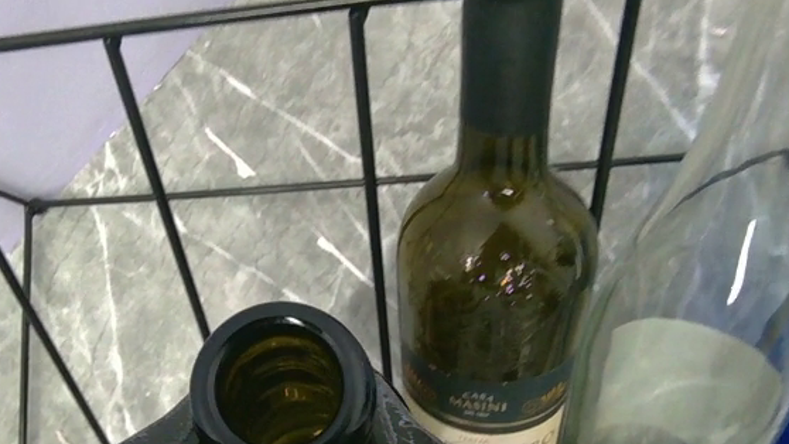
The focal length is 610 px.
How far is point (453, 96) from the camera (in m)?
0.392
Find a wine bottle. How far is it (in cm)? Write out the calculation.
Location: (498, 228)
Endpoints: (412, 203), (595, 243)
Size in pixels = sqrt((595 - 412)^2 + (243 - 203)^2) = 187 px
Real size ≈ 6.6 cm
Distance from the camera = focal length * real size / size in pixels = 610 * 6.6 / 187 = 21.5 cm
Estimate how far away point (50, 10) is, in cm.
32.9
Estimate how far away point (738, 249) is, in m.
0.204
